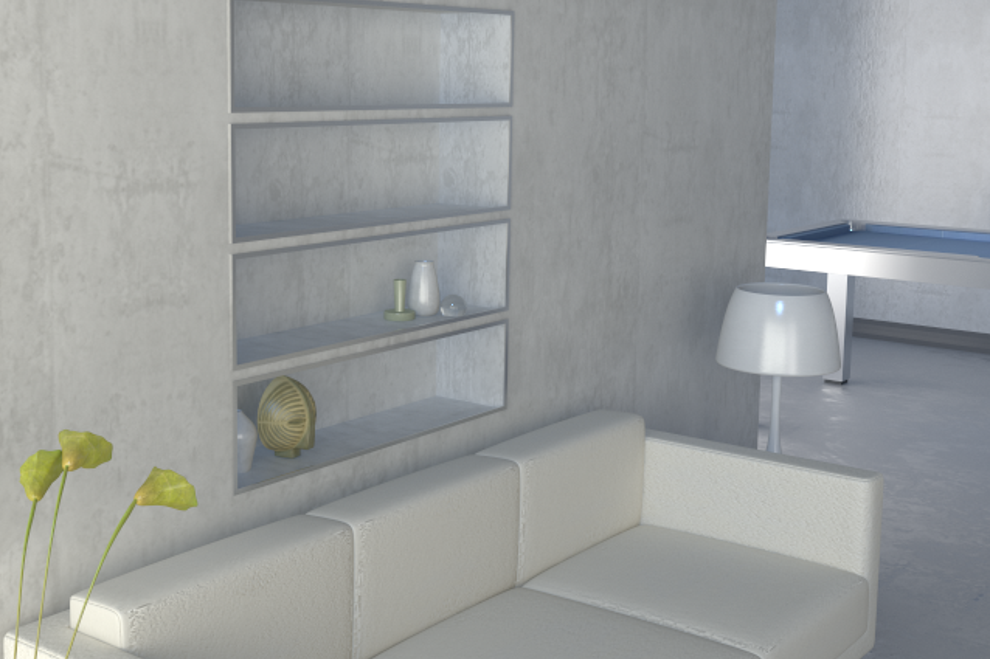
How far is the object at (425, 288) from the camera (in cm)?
332.9
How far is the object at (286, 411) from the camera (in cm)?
298.1
